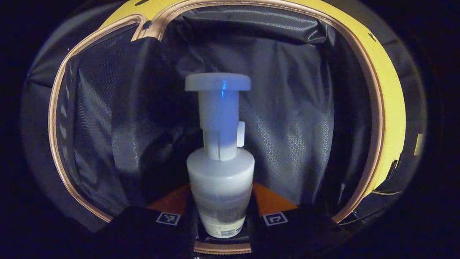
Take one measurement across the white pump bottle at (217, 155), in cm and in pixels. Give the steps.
Actual span ≈ 4.3 cm
Edges: (188, 156), (252, 155)
Span in the image = √((252 − 188)² + (156 − 155)²) = 64 px
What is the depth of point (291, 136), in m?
0.123
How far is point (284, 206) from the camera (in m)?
0.071
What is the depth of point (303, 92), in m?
0.121
